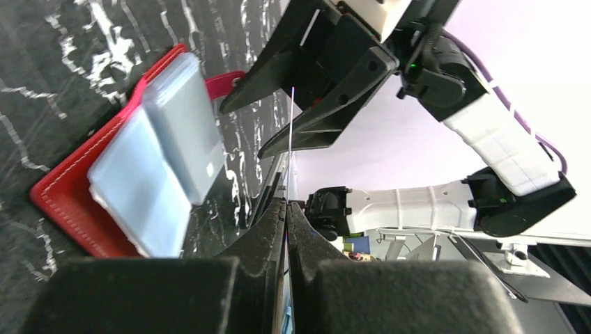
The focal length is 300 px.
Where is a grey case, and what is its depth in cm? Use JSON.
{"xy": [177, 104], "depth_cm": 19.7}
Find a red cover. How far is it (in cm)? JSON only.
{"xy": [60, 194], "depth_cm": 13.4}
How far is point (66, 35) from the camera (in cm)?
14.0
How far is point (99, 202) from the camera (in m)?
0.140
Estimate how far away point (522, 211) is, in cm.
40.2
